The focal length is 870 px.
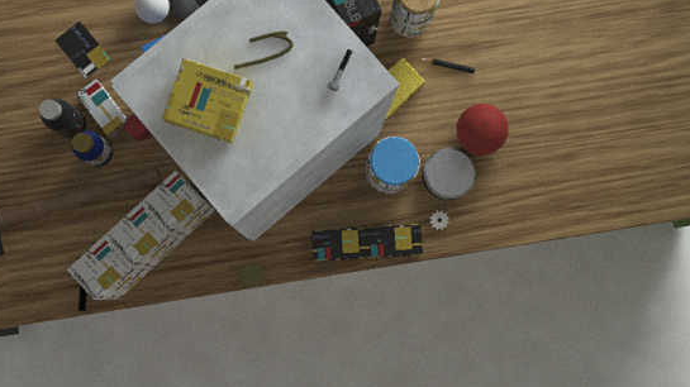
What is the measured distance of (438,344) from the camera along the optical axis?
2.138 meters

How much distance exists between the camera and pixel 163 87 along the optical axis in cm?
108.1

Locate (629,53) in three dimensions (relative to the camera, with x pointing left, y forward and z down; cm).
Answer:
(-48.4, 148.4, -23.8)

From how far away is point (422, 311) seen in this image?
2146 millimetres

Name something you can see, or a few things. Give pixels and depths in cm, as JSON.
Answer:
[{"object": "jar", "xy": [391, 165], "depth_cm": 134.4}, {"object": "box", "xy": [208, 101], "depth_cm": 105.3}, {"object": "bottle", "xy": [91, 148], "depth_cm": 134.2}]

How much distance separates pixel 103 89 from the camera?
1417 mm

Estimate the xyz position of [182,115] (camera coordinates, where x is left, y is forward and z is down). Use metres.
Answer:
(0.197, 1.050, -0.095)

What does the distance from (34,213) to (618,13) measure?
1032 mm

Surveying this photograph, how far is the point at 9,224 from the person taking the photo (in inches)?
55.14

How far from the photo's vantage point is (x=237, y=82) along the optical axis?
1.057 m

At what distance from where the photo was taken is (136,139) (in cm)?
143.4

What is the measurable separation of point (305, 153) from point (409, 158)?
1.008 ft

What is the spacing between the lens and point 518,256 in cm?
217.0
